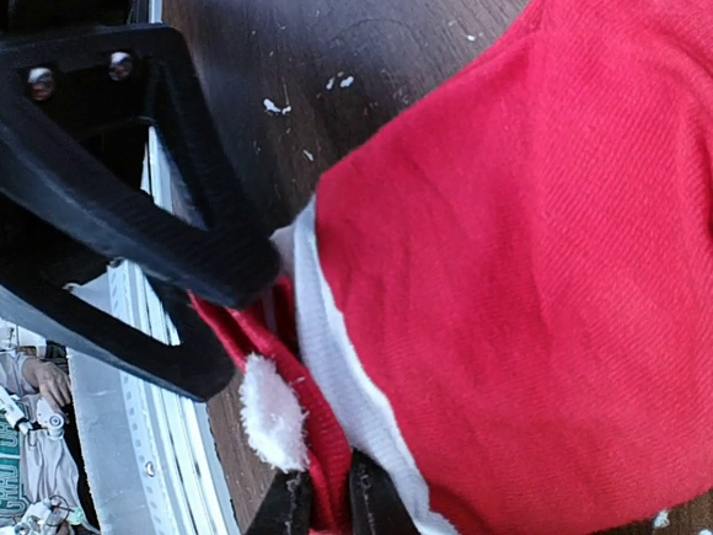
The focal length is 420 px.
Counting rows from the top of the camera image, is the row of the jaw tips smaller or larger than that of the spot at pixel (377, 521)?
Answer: Smaller.
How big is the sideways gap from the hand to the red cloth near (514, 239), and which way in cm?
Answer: 3.0 cm to the right.
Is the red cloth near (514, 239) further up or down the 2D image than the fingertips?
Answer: Up.
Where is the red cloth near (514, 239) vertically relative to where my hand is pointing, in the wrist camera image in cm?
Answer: 6.1 cm up.
